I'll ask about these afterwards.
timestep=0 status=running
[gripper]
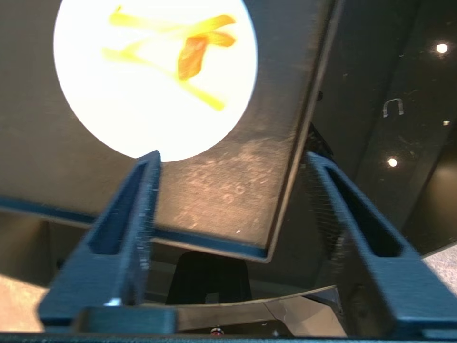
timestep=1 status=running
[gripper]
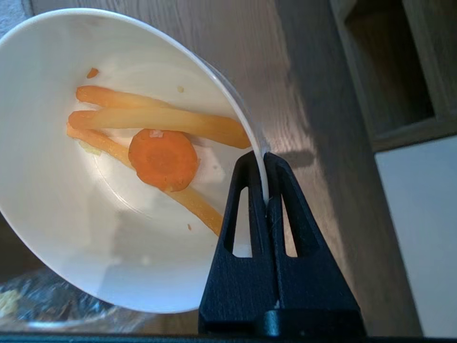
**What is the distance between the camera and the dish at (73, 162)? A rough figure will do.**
6in.

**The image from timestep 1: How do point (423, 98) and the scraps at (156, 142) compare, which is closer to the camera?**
The scraps at (156, 142).

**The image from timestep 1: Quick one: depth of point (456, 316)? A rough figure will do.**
13in.

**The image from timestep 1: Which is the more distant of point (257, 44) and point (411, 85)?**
Point (257, 44).

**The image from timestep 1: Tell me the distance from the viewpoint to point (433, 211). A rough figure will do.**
13in.

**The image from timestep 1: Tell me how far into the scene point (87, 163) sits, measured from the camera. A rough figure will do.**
6in.

